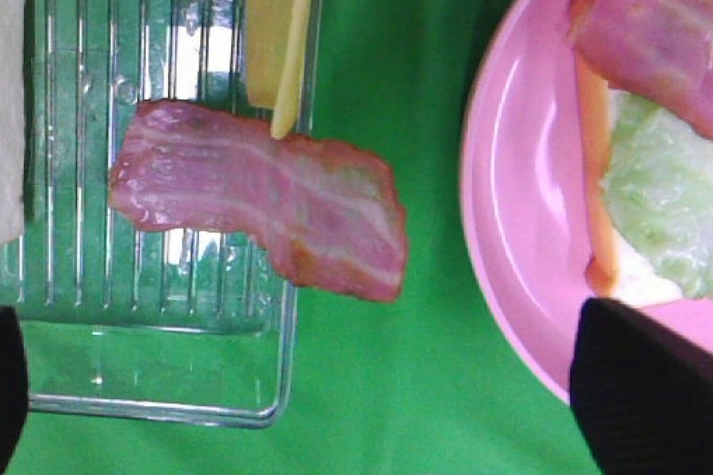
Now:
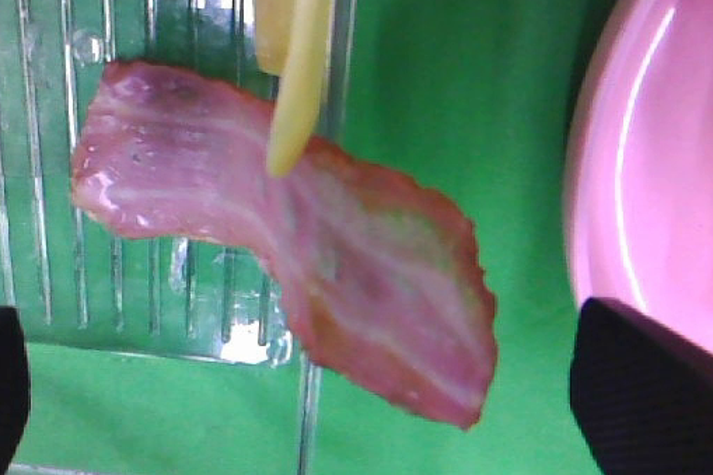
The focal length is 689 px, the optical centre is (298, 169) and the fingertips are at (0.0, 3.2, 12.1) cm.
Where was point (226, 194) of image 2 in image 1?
[225, 193]
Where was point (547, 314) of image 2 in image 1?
[457, 284]
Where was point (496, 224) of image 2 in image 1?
[417, 214]
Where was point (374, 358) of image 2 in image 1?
[334, 269]
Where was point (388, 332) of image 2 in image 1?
[342, 249]
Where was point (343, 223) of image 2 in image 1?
[312, 183]
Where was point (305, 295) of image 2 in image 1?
[286, 242]
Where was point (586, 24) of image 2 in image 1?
[467, 74]
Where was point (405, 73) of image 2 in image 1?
[351, 107]
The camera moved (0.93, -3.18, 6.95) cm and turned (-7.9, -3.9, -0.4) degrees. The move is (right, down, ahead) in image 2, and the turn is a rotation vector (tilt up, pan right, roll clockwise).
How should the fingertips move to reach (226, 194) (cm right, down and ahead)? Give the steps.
Match in image 1: (225, 193)
Lens distortion: small
Without the rotation = (225, 193) rotated by (7.9, 3.9, 0.4) degrees = (272, 97)
Parallax in y = 97 − 194 = -97 px
Pixels from centre = 97 − 169 = -72 px
Depth = (focal length × move down − pixels from centre × move ahead) / parallax = (689 × (-3.18) − (-72) × 6.95) / (-97) = (-2191.02 − (-500.4)) / (-97) = -1690.62 / (-97) = 17.4 cm
Right of the camera = (x − centre x) × depth / focal length = (226 − 298) × 17.4 / 689 = -1.8 cm
Down from the camera = (y − centre y) × depth / focal length = (194 − 169) × 17.4 / 689 = 0.6 cm
From the fingertips = (right, down, depth) − fingertips = (-1.8, 0.6, 17.4) − (0.0, 3.2, 12.1) = (-1.8, -2.6, 5.3) cm
Between the fingers? no
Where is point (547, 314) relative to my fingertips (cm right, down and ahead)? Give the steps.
Match in image 1: (457, 284)
Lens distortion: small
Without the rotation = (457, 284) rotated by (7.9, 3.9, 0.4) degrees = (504, 190)
Parallax in y = 190 − 314 = -124 px
Pixels from centre = 190 − 169 = 21 px
Depth = (focal length × move down − pixels from centre × move ahead) / parallax = (689 × (-3.18) − 21 × 6.95) / (-124) = (-2191.02 − 145.95) / (-124) = -2336.97 / (-124) = 18.8 cm
Right of the camera = (x − centre x) × depth / focal length = (547 − 298) × 18.8 / 689 = 6.8 cm
Down from the camera = (y − centre y) × depth / focal length = (314 − 169) × 18.8 / 689 = 4.0 cm
From the fingertips = (right, down, depth) − fingertips = (6.8, 4.0, 18.8) − (0.0, 3.2, 12.1) = (6.8, 0.8, 6.7) cm
Between the fingers? no
